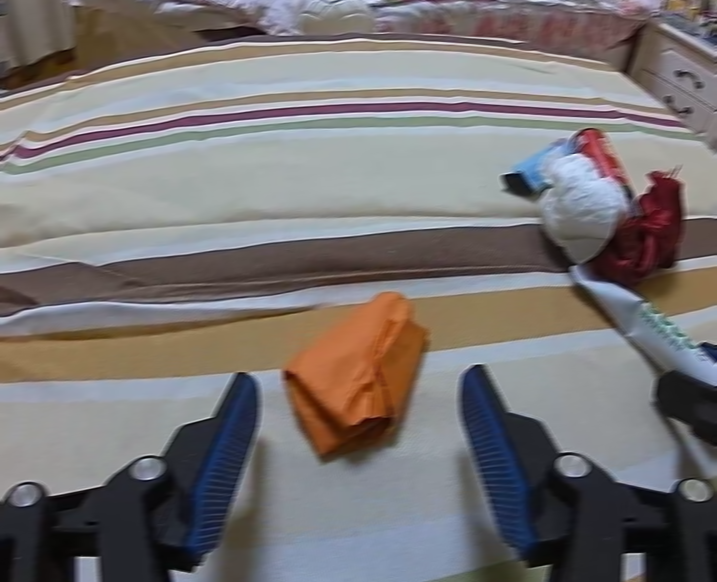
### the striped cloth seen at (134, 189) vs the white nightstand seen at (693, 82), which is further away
The white nightstand

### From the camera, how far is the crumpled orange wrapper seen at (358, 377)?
Roughly 11.9cm

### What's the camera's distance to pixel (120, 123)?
Roughly 24.3cm

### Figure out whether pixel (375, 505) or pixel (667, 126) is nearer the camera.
Pixel (375, 505)

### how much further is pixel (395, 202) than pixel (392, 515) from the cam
Roughly 8.5cm

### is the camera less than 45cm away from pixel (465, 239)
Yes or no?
Yes

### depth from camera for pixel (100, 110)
Roughly 25.5cm

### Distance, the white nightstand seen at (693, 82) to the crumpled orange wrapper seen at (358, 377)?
Roughly 191.4cm

